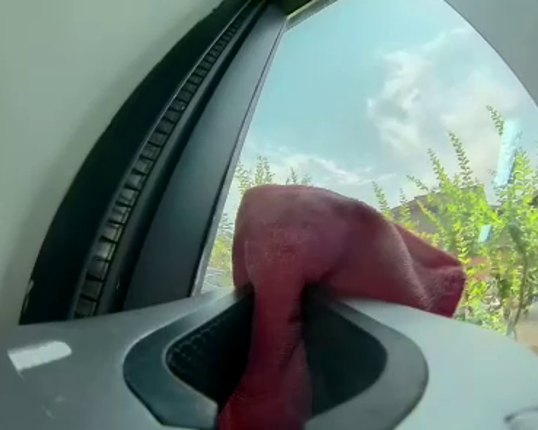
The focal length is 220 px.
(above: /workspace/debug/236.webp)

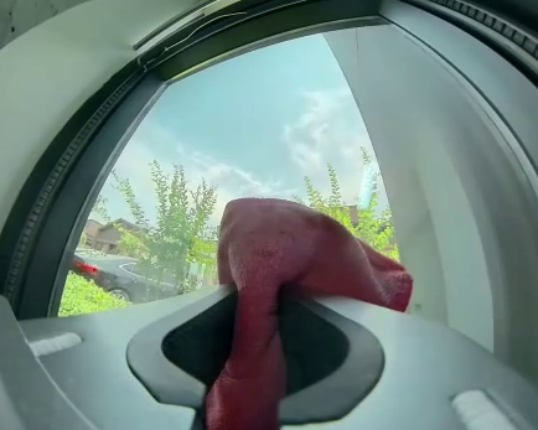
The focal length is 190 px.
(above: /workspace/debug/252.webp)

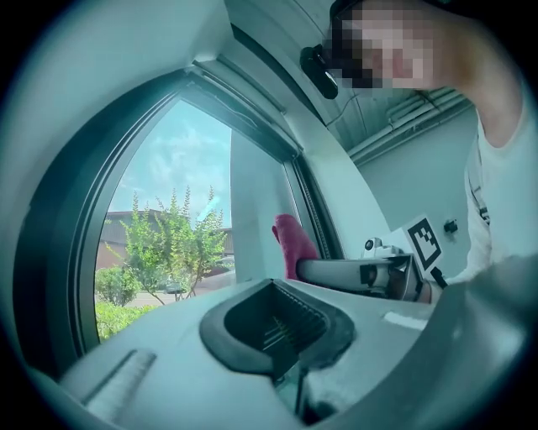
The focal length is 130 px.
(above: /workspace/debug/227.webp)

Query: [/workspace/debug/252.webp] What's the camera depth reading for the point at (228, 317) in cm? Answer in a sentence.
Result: The depth is 9.4 centimeters.
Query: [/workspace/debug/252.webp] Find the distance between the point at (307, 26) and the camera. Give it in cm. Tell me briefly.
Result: Maybe 32.5 centimeters.
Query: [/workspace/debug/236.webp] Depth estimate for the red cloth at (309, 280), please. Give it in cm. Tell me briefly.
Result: Roughly 10.2 centimeters from the viewpoint.
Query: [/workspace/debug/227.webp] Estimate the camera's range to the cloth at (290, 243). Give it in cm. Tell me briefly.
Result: Somewhere near 14.0 centimeters.
